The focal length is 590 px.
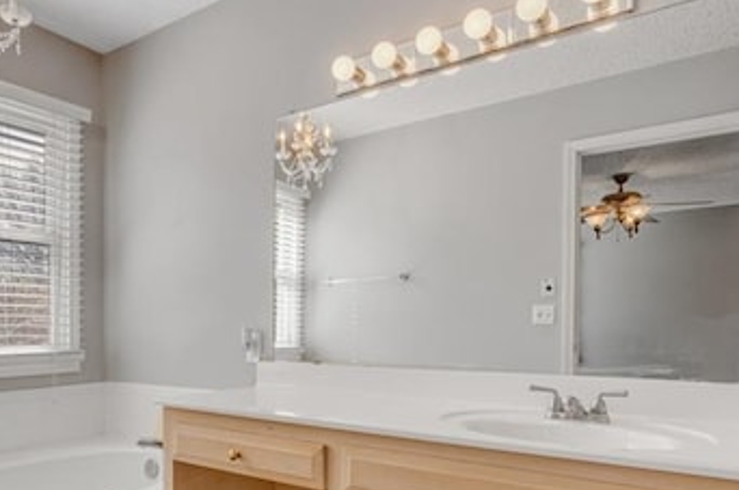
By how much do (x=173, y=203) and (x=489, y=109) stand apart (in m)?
1.45

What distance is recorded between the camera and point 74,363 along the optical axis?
268 cm

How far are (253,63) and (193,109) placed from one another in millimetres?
365

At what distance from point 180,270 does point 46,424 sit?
3.18 feet

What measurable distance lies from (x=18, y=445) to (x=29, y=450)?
5 cm

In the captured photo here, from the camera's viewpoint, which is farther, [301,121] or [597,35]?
[301,121]

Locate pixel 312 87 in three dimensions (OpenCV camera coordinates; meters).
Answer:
(-0.25, -0.61, 2.42)

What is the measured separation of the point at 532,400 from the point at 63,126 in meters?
2.43

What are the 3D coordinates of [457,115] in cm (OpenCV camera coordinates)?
(27, -42, 214)

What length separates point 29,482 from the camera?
87.3 inches

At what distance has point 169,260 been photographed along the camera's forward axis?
2691 mm

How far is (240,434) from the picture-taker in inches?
69.0

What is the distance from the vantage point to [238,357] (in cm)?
246

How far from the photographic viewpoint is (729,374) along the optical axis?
5.55 ft

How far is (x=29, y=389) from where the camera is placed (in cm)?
248

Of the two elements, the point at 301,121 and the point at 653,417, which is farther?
the point at 301,121

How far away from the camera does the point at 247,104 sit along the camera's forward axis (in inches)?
101

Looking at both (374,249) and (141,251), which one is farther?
(141,251)

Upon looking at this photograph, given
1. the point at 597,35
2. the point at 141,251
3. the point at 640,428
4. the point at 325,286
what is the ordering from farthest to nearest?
the point at 141,251, the point at 325,286, the point at 597,35, the point at 640,428

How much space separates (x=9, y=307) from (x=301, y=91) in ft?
5.26

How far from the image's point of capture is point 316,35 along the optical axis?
2.45 m

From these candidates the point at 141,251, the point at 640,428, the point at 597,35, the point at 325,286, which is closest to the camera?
the point at 640,428

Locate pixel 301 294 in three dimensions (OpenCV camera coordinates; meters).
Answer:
(-0.28, 0.20, 2.35)
